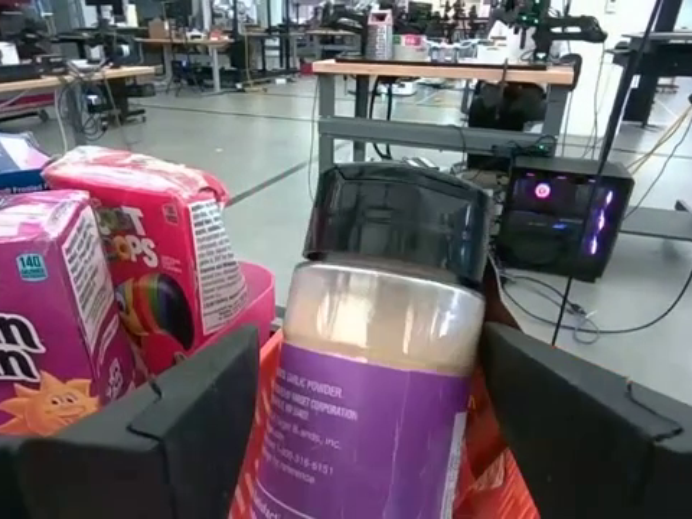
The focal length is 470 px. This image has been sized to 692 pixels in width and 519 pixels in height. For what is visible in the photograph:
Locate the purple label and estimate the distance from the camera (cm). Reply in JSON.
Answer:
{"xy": [336, 434], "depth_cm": 9.2}

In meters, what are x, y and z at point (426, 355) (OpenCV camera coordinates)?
(0.016, 0.019, 0.093)

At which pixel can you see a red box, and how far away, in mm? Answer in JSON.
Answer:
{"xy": [150, 260], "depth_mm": 178}

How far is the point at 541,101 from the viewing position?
7.418 feet

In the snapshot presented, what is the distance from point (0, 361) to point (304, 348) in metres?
0.10

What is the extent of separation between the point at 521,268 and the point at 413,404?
2214mm

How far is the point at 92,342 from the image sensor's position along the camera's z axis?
0.468ft

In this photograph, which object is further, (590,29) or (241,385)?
(590,29)

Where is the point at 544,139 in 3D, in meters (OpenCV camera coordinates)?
(0.887, -0.540, 2.132)

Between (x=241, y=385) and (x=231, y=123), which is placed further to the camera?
(x=231, y=123)

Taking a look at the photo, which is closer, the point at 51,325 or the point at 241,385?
the point at 241,385

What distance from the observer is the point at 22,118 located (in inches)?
170.53

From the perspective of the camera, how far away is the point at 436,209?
0.319ft

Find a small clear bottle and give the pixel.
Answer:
[372, 389]

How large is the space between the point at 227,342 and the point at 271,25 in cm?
716.8

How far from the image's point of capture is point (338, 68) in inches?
90.37

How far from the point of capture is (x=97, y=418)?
6.1cm

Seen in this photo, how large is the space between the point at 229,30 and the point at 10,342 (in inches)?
270.95

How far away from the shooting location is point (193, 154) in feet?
12.21

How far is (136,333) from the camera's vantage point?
0.647 feet
